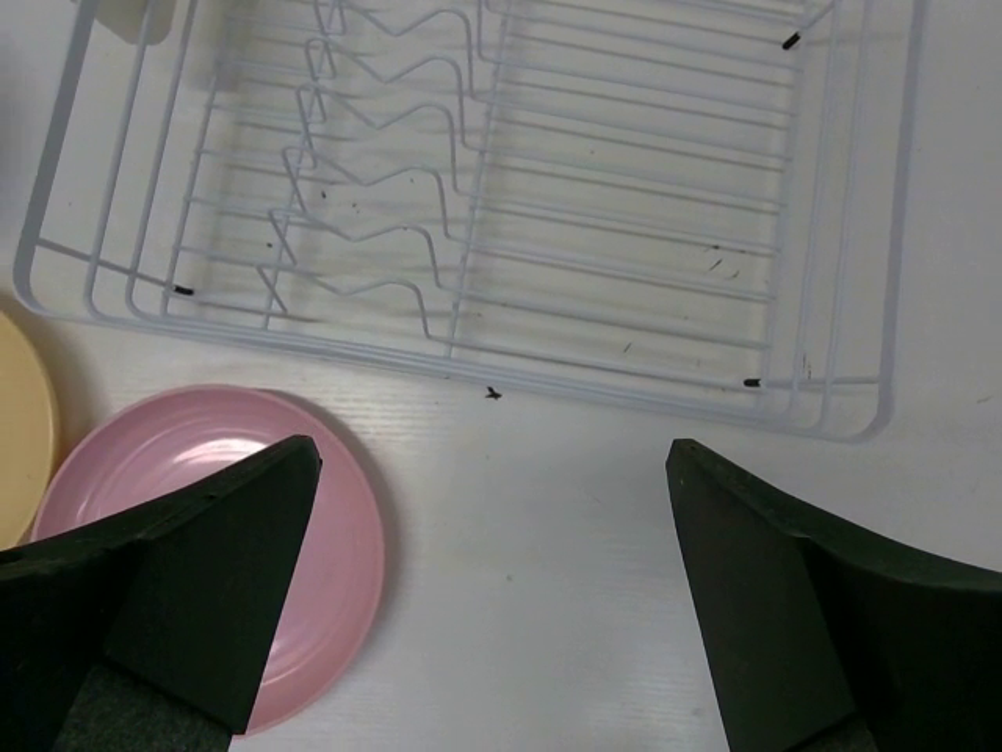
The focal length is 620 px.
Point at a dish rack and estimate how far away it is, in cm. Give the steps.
Position in the image: (628, 202)
Edge pixels: (46, 147), (902, 221)
Size in pixels = sqrt((902 - 46)**2 + (221 - 147)**2) = 859 px
Physical size ~ 55.7 cm
Distance from the camera = focal length * physical size / size in pixels = 620 * 55.7 / 859 = 40.2 cm
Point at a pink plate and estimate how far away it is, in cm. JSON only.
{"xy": [182, 434], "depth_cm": 36.5}
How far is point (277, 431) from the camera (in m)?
0.37
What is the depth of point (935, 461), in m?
0.39
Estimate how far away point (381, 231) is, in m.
0.39
